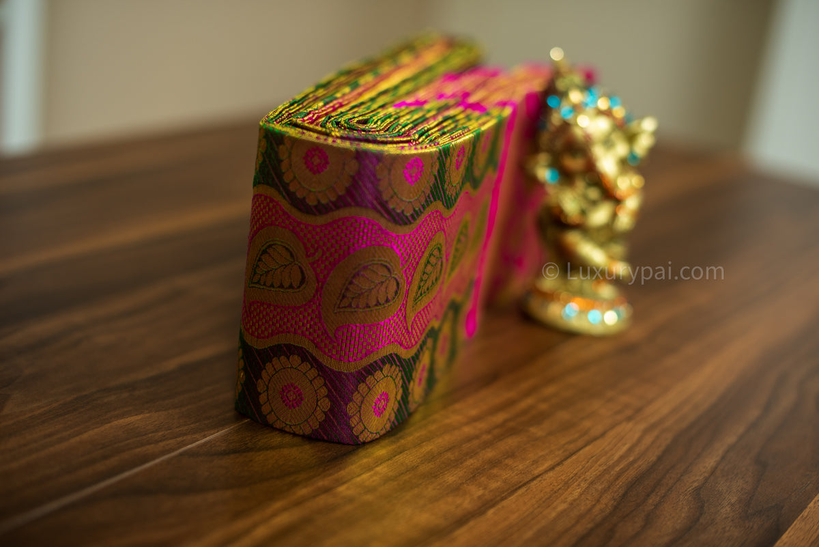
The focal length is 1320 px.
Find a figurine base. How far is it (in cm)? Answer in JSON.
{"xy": [578, 306], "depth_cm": 71.3}
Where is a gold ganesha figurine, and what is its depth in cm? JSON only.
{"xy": [585, 202], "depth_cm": 69.0}
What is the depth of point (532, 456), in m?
0.56
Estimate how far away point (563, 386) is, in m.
0.64
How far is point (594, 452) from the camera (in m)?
0.58
